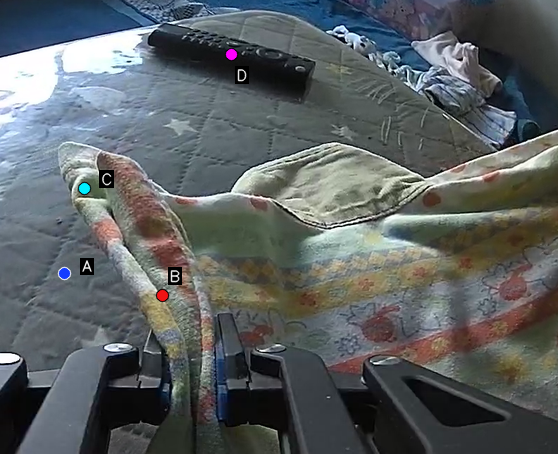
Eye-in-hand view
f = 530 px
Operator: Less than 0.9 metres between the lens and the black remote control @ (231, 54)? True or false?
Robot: true
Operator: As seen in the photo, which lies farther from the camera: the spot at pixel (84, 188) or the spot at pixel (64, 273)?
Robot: the spot at pixel (64, 273)
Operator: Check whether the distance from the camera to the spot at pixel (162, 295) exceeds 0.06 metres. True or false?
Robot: true
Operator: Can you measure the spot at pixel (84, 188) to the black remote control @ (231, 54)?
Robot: about 0.338 metres
